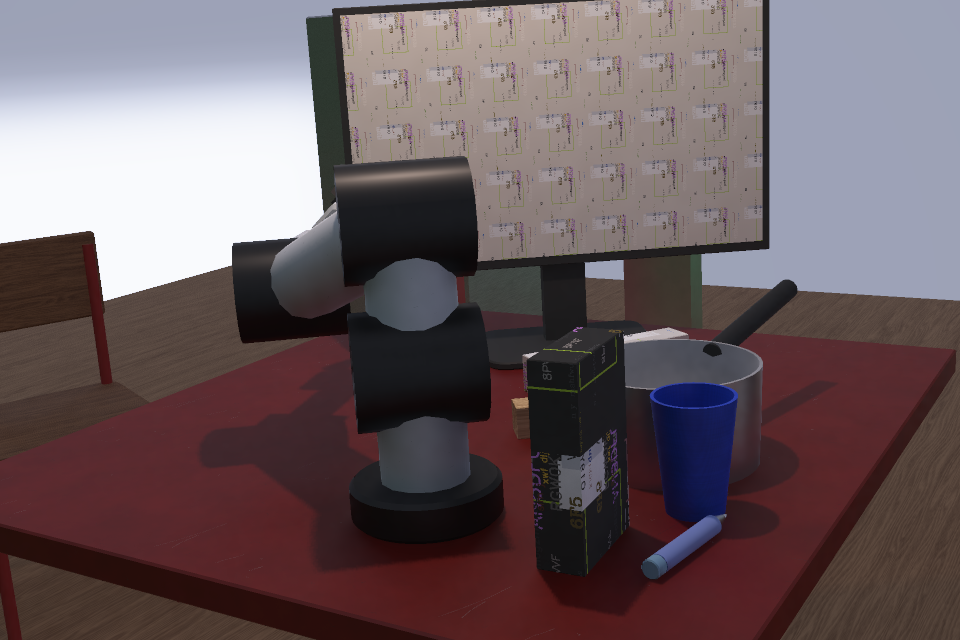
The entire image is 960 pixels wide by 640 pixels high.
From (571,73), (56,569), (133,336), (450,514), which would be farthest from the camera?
(133,336)

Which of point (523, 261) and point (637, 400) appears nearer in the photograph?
point (637, 400)

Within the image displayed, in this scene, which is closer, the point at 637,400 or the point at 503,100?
the point at 637,400

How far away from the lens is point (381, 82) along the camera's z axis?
141.2 cm

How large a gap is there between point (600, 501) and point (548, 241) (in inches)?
24.69

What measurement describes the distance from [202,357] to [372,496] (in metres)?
4.136

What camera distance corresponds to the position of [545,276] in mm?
1496

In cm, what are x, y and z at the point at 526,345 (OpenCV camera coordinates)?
(6.0, 3.3, 149.9)

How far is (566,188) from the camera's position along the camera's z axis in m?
1.462

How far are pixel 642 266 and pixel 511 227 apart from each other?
1337mm

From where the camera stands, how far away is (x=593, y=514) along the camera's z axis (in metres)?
0.884

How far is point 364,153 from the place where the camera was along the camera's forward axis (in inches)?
56.32

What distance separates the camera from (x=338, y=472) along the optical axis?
1.122 m

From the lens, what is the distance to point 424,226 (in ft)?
3.043

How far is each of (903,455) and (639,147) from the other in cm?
228.2

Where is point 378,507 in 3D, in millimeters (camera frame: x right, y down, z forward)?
(-83, 154, 951)

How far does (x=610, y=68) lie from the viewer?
1.431 meters
